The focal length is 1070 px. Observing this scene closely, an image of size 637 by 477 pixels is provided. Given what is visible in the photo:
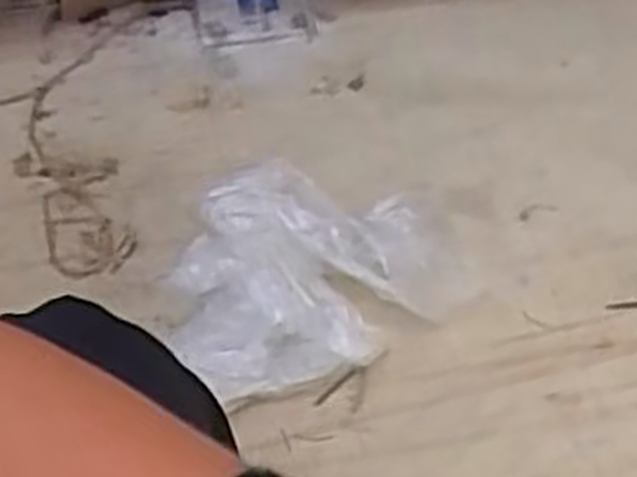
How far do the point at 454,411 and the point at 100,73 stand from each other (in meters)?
0.613

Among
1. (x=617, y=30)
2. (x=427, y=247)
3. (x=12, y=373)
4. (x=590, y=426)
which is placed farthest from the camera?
(x=617, y=30)

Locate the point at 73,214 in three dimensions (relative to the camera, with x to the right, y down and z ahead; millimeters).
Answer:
(-251, -24, 1095)

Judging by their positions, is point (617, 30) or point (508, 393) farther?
point (617, 30)

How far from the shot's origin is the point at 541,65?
124.5cm

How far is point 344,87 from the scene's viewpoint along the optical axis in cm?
122.3

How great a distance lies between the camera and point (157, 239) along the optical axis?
3.529 ft

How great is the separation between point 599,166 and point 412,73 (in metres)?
0.249

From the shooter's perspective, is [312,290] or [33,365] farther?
[312,290]

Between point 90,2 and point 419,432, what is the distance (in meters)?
0.709

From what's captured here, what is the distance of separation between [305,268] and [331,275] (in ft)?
0.081

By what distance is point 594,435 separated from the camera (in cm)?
89.5

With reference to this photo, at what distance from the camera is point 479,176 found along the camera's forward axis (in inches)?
44.54

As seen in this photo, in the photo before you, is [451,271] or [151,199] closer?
[451,271]

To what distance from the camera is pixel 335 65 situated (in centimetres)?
124.4

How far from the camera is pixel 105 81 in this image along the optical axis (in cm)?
123.1

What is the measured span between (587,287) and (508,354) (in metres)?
0.118

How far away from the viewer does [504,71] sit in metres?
1.243

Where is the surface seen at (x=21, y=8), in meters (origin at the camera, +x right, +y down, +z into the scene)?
(-0.367, -0.283, 1.327)

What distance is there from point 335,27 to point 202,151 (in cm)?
26.5

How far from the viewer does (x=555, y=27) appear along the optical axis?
1298mm

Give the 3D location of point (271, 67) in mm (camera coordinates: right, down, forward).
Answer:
(-54, -199, 1249)

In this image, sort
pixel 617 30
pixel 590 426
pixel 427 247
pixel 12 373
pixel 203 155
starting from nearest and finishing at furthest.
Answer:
pixel 12 373
pixel 590 426
pixel 427 247
pixel 203 155
pixel 617 30
